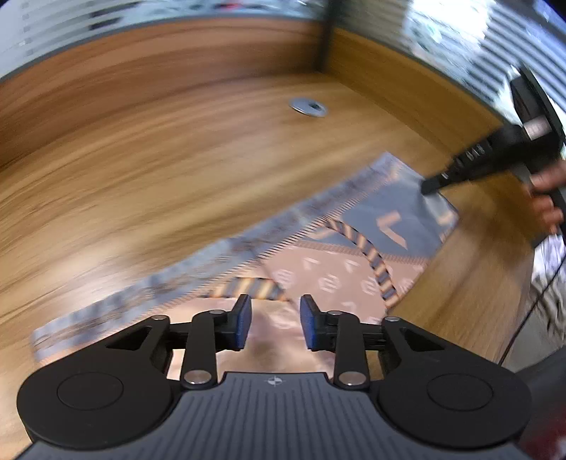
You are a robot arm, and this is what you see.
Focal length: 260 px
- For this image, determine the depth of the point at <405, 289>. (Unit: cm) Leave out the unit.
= 21.3
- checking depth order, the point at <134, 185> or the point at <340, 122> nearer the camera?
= point at <134, 185>
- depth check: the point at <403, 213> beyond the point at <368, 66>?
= No
